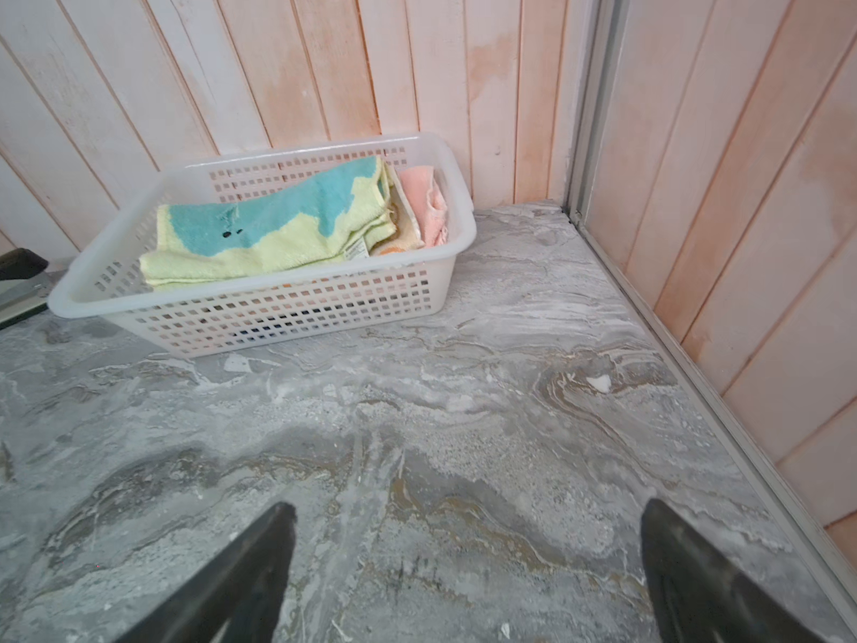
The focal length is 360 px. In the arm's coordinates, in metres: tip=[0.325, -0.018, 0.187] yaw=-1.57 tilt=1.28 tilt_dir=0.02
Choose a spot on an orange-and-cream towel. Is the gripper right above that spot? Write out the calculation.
Orange-and-cream towel: pixel (403, 233)
Where the gripper would land: (484, 633)
Gap right in the picture ~ -0.071 m
Gap up in the picture ~ 0.307 m
Picture right, in the arm's axes = (cos(yaw), sin(yaw)) = (cos(-1.57), sin(-1.57)) = (0.001, -1.000)
Picture up, in the arm's axes = (-sin(yaw), cos(yaw)) = (1.000, 0.001)
Move = gap right * picture right + gap up * picture up = -0.071 * (0.001, -1.000) + 0.307 * (1.000, 0.001) = (0.307, 0.071) m
Goal = tip + move = (0.325, -0.018) + (0.307, 0.071) = (0.632, 0.053) m
Length of the move = sqrt(0.307**2 + 0.071**2) = 0.315 m
Lined up (within 0.02 m)? 0.315 >= 0.02, so no
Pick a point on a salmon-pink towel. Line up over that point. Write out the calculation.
Salmon-pink towel: pixel (422, 200)
Where the gripper would land: (484, 633)
Gap right in the picture ~ -0.050 m
Gap up in the picture ~ 0.341 m
Picture right, in the arm's axes = (cos(yaw), sin(yaw)) = (cos(-1.57), sin(-1.57)) = (0.001, -1.000)
Picture up, in the arm's axes = (-sin(yaw), cos(yaw)) = (1.000, 0.001)
Move = gap right * picture right + gap up * picture up = -0.050 * (0.001, -1.000) + 0.341 * (1.000, 0.001) = (0.341, 0.050) m
Goal = tip + move = (0.325, -0.018) + (0.341, 0.050) = (0.666, 0.032) m
Length of the move = sqrt(0.341**2 + 0.050**2) = 0.345 m
Lined up already (within 0.02 m)? 0.345 >= 0.02, so no
